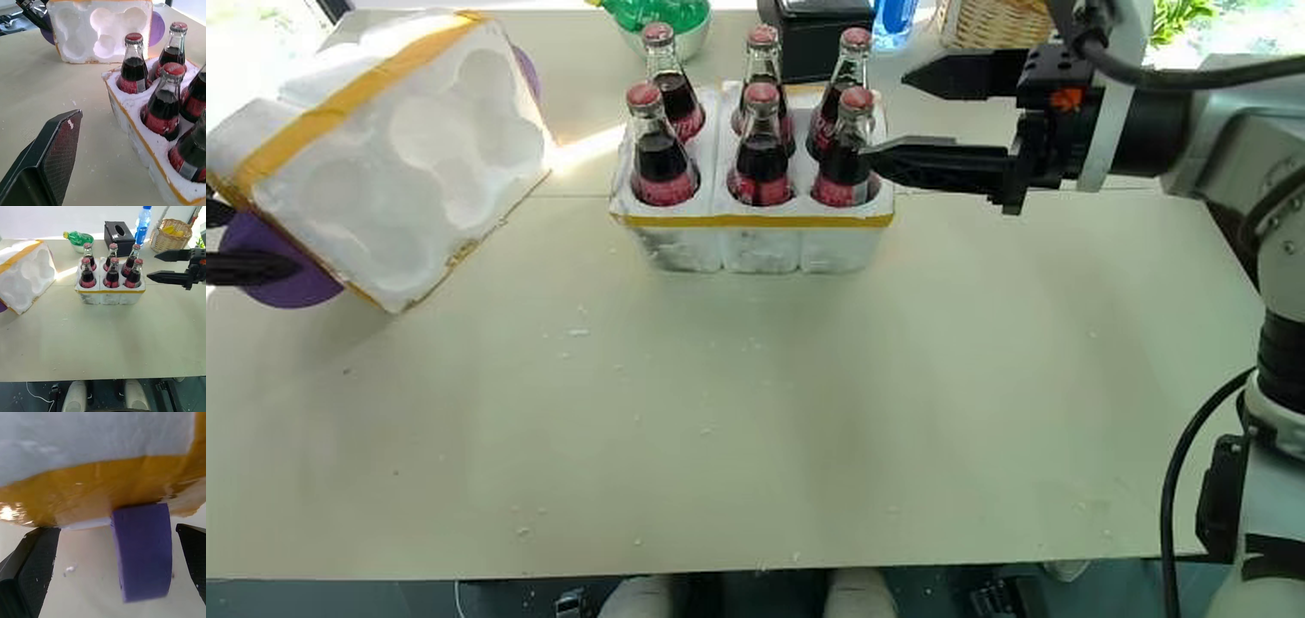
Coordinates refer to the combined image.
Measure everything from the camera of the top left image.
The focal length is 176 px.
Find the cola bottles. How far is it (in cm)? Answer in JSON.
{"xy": [162, 109], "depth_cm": 21.9}
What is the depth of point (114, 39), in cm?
46.3
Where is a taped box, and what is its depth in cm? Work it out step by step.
Position in the image: (100, 29)
Edge pixels: (53, 31), (149, 31)
Apparent size = 149 - 53 = 96 px
True size ≈ 24.8 cm
Depth = focal length × true size / apparent size = 176 × 24.8 / 96 = 45.5 cm
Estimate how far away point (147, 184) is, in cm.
29.0
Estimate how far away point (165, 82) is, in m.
0.208
